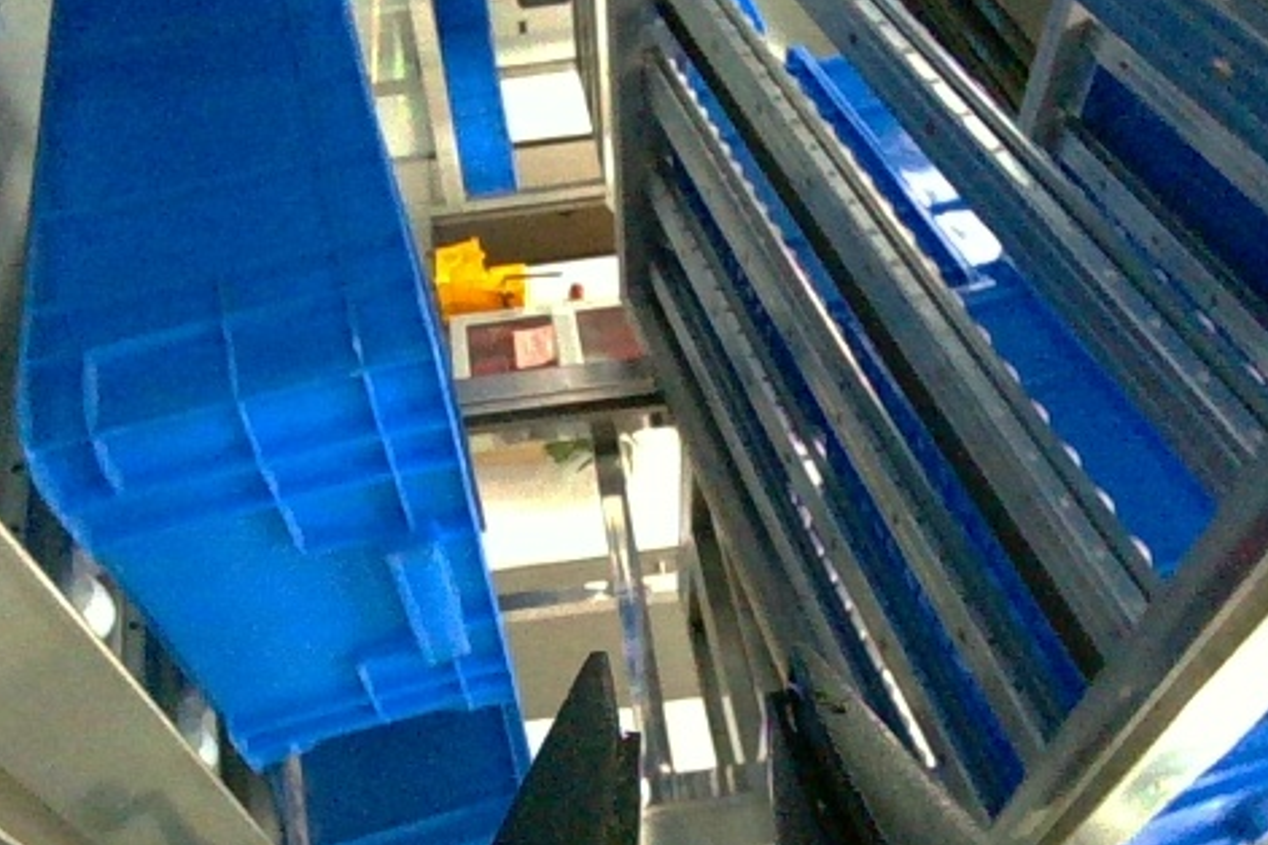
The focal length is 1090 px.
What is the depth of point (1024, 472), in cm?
70.1
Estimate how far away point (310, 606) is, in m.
0.481
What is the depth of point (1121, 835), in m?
0.649
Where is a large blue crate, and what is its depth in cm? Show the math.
Position in the image: (243, 429)
Endpoints: (22, 420), (435, 326)
Size in the image = √((435 − 22)² + (420 − 326)²) = 424 px
True size ≈ 15.0 cm
Distance = focal length × true size / size in the image = 1090 × 15.0 / 424 = 38.6 cm
